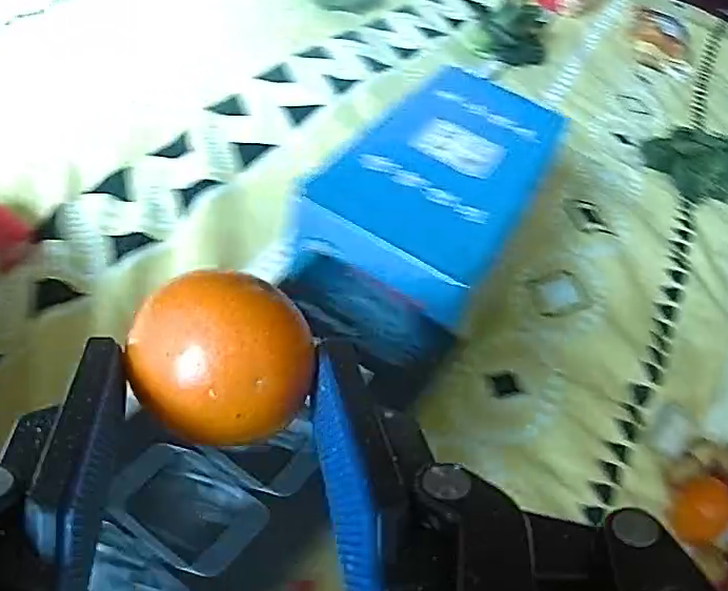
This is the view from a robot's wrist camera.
- More than 0.4 metres between the camera and pixel x=56, y=123?
- yes
- How far apart are pixel x=609, y=283 and pixel x=514, y=413 in real space, point to point?
- 0.149 metres
- In this picture, how far from the camera is pixel x=675, y=243?
- 0.530 metres
